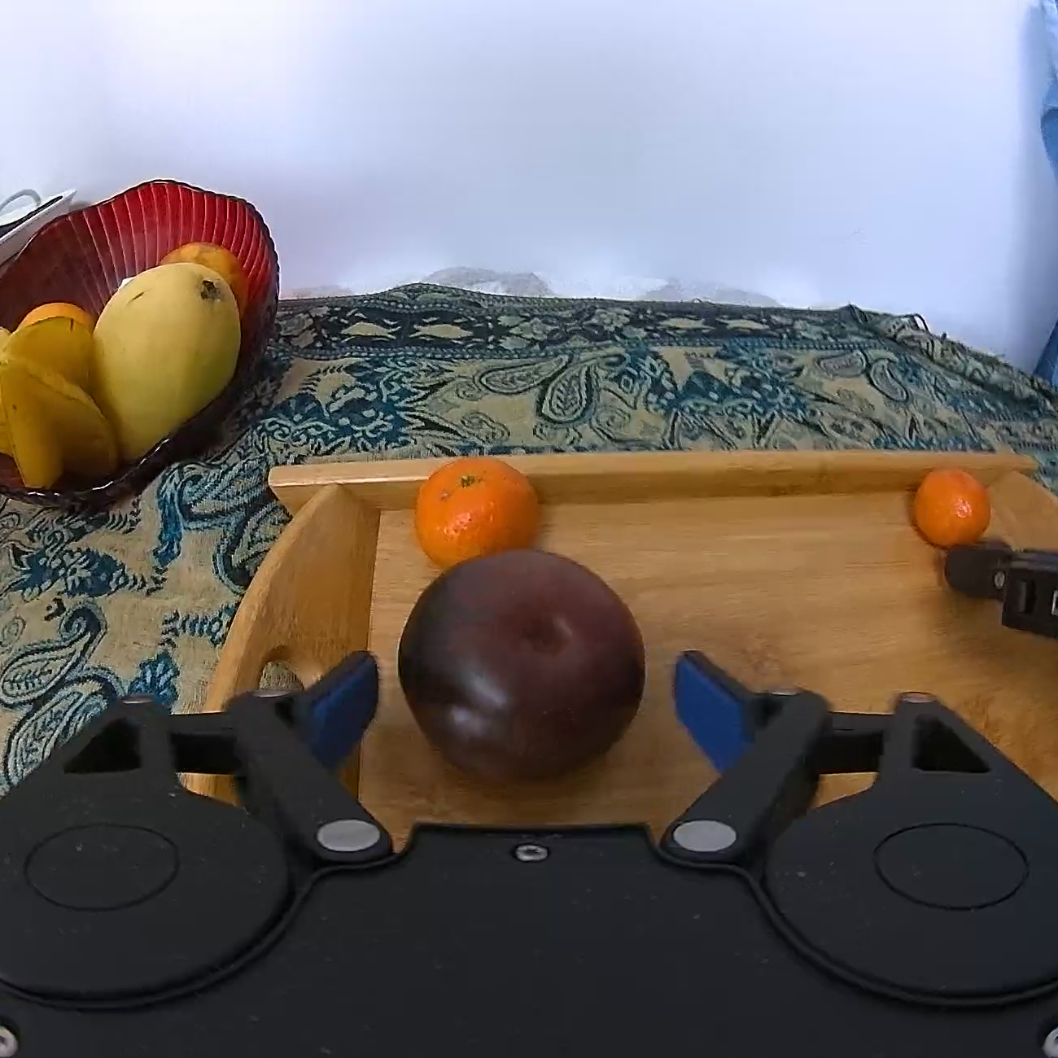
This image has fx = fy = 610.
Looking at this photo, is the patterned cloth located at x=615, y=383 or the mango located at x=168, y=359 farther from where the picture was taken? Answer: the patterned cloth
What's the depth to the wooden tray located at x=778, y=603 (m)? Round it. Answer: 0.21 meters
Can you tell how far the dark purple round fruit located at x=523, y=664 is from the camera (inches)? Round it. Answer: 5 inches
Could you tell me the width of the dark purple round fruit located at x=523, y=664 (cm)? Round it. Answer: 6 centimeters
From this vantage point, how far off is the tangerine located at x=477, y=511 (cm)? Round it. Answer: 19 centimeters
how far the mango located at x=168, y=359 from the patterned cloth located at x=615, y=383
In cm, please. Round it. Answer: 22 centimeters
